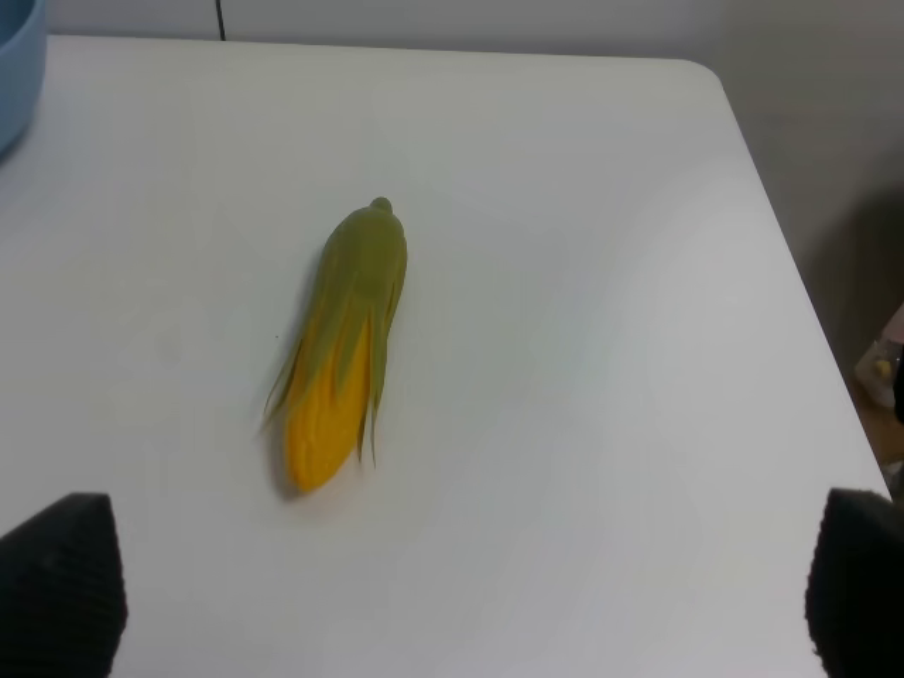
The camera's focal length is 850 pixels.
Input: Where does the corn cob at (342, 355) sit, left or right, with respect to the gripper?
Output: Left, as far as I can tell.
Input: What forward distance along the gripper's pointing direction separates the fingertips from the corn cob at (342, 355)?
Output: 283 millimetres or so.
